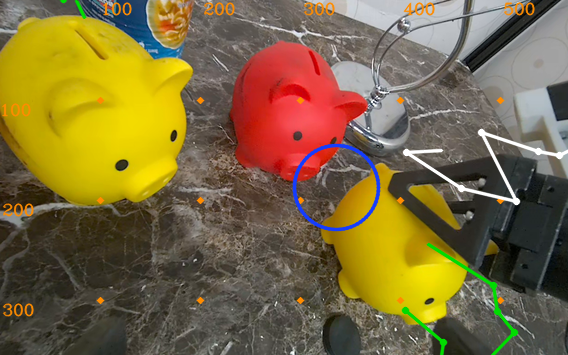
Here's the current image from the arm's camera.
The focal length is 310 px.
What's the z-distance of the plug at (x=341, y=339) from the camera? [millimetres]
Depth: 265 mm.
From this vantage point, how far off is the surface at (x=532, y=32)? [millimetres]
694 mm from the camera.
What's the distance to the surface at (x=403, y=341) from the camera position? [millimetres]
Approximately 301 mm.
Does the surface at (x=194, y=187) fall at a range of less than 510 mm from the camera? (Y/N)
Y
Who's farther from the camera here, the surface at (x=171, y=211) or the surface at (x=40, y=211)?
The more distant is the surface at (x=171, y=211).
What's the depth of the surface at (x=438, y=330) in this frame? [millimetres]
Looks like 97 mm.
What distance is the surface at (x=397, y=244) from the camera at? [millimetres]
It's roughly 226 mm from the lens.
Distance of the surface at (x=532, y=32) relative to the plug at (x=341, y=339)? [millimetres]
It's about 796 mm.
